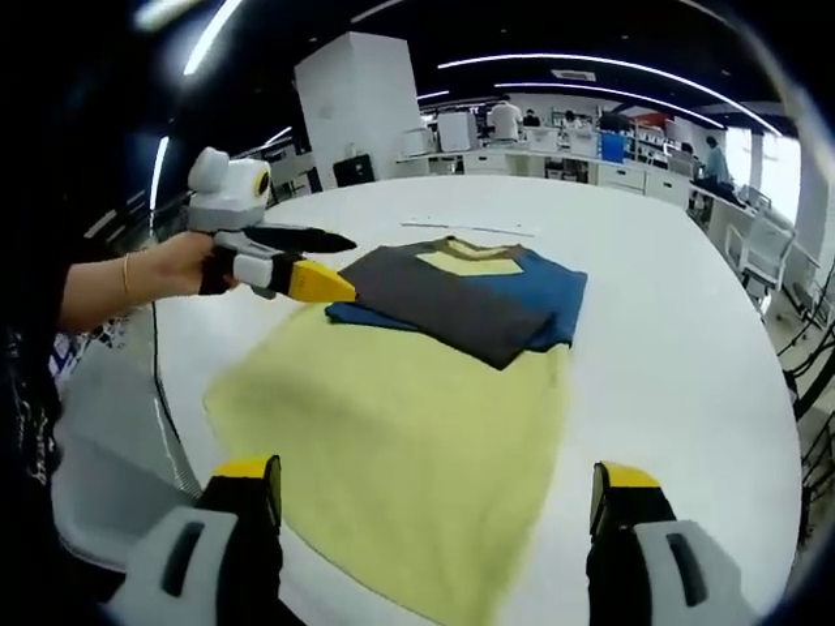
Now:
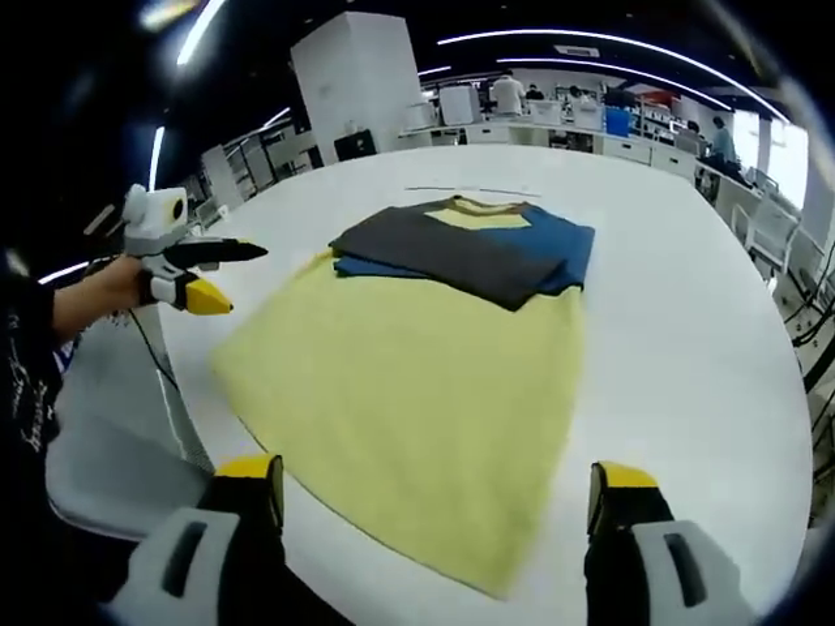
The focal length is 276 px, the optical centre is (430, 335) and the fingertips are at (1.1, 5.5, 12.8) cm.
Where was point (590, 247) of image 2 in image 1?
[581, 295]
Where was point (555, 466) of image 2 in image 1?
[532, 528]
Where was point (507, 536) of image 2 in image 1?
[484, 588]
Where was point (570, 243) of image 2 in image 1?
[561, 292]
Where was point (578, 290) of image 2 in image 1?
[566, 347]
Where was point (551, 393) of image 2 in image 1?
[532, 456]
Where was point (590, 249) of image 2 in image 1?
[581, 298]
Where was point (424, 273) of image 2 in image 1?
[414, 325]
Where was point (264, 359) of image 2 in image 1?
[256, 405]
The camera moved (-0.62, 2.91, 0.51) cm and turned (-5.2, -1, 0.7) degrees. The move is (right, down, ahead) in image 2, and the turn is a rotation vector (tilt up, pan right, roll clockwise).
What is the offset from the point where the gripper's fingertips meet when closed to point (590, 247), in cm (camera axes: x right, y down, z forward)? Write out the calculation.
Same point in image 1: (581, 295)
Lens distortion: too large to triangulate
Estimated depth ≈ 26.5 cm
Right of the camera ≈ 18.2 cm
Down from the camera ≈ -10.1 cm
Offset = (right, down, depth) - fingertips = (18.2, -10.1, 26.5) - (1.1, 5.5, 12.8) = (17.1, -15.6, 13.7) cm
Would closing now pinch that exact spot? no
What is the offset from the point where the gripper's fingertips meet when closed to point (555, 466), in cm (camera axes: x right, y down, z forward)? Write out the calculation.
Same point in image 1: (532, 528)
Lens distortion: too large to triangulate
Estimated depth ≈ 13.4 cm
Right of the camera ≈ 7.2 cm
Down from the camera ≈ 7.5 cm
Offset = (right, down, depth) - fingertips = (7.2, 7.5, 13.4) - (1.1, 5.5, 12.8) = (6.1, 2.0, 0.6) cm
Would closing now pinch that exact spot? no
